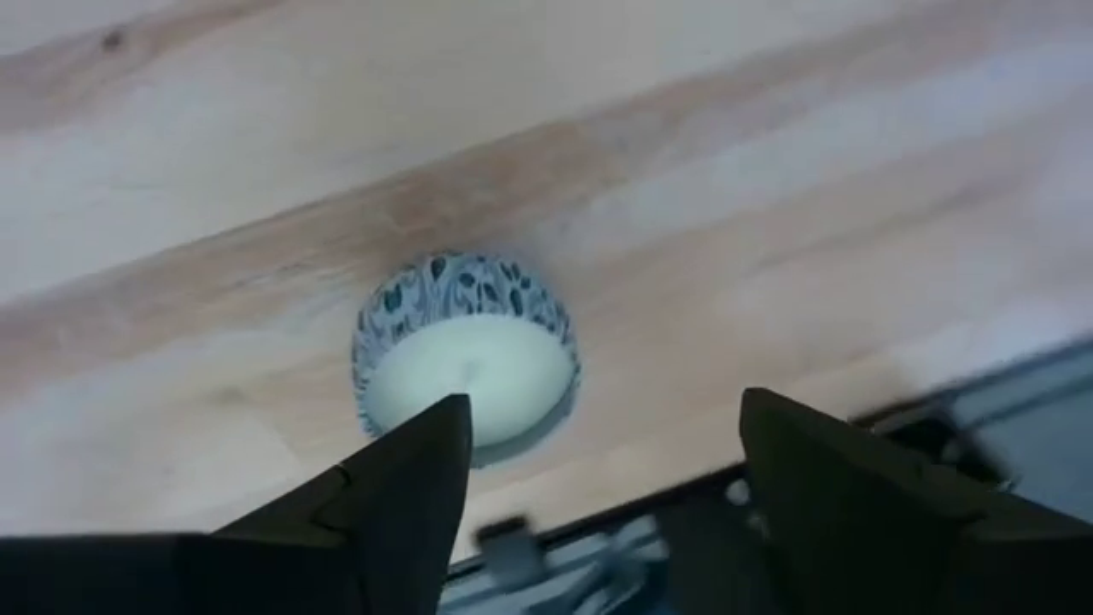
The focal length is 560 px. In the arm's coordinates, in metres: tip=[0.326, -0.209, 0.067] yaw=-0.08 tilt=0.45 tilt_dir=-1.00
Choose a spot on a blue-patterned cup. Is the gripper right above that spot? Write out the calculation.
Blue-patterned cup: pixel (463, 349)
Going straight down, the gripper lands at: (534, 265)
Gap right in the image ≈ -0.023 m
Gap up in the image ≈ -0.013 m
Image right, in the arm's axes = (cos(yaw), sin(yaw)) = (cos(-0.08), sin(-0.08)) = (0.997, -0.080)
Image up, in the arm's axes = (-sin(yaw), cos(yaw)) = (0.080, 0.997)
Move = gap right * image right + gap up * image up = -0.023 * (0.997, -0.080) + (-0.013) * (0.080, 0.997) = (-0.024, -0.011) m
New position = tip + move = (0.326, -0.209) + (-0.024, -0.011) = (0.302, -0.220) m
Distance to move = sqrt((-0.024)^2 + (-0.011)^2) = 0.026 m
Lined up (within 0.02 m)? 0.026 >= 0.02, so no
